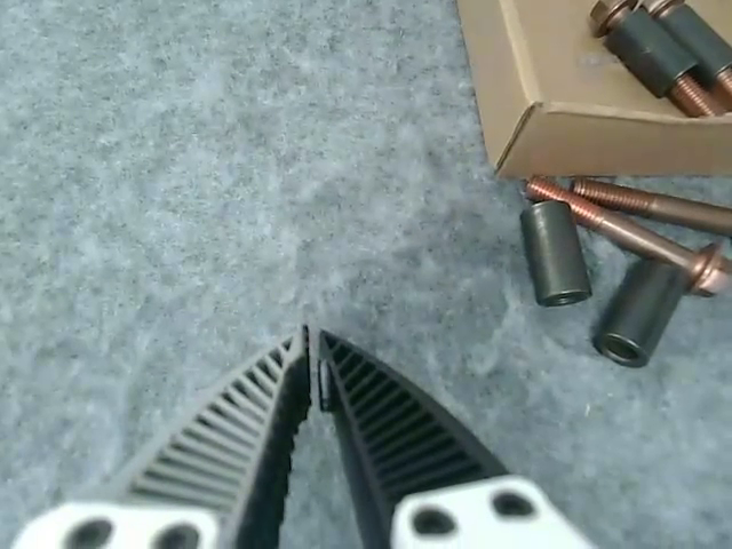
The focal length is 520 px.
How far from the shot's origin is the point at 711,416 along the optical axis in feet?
0.52

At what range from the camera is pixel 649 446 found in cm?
15.4

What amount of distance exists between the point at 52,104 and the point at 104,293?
3.14 inches

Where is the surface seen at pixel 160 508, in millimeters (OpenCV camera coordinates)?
(-29, 33, 74)

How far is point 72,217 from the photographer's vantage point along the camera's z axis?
174 mm

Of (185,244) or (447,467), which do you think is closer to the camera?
(447,467)

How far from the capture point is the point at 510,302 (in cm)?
16.9

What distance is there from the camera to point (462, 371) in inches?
6.30

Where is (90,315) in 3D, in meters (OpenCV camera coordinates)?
(-0.086, 0.011, 0.162)

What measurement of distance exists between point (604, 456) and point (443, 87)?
141mm

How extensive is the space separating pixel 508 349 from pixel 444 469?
0.09 m

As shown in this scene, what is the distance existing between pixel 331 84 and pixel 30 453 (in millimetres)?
158

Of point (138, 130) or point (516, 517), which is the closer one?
point (516, 517)

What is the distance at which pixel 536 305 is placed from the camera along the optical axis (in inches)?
6.64

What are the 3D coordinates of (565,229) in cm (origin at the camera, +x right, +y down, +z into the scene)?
(6.4, -1.6, 16.6)

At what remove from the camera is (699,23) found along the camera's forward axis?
194mm

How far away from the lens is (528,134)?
0.17 metres

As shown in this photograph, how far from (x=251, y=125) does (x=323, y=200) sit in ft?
0.14

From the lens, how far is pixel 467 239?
0.579ft

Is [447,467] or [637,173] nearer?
[447,467]

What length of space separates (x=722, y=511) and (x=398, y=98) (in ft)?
0.56
